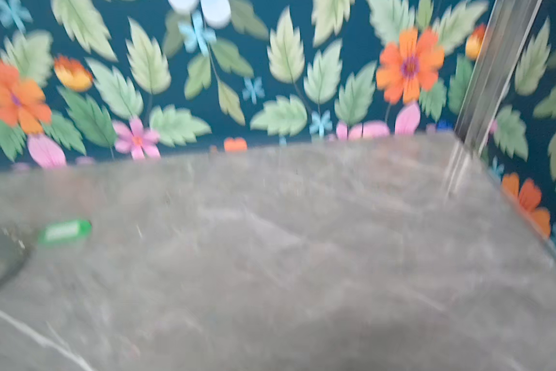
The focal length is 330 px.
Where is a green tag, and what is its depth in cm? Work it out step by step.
Position in the image: (63, 232)
Opposite edges: (39, 237), (91, 226)
Size in pixels = sqrt((91 - 39)**2 + (237 - 226)**2) = 53 px
True size ~ 5.3 cm
Distance = focal length * true size / size in pixels = 330 * 5.3 / 53 = 33.0 cm
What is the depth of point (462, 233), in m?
0.32
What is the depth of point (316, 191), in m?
0.38
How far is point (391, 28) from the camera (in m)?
0.40
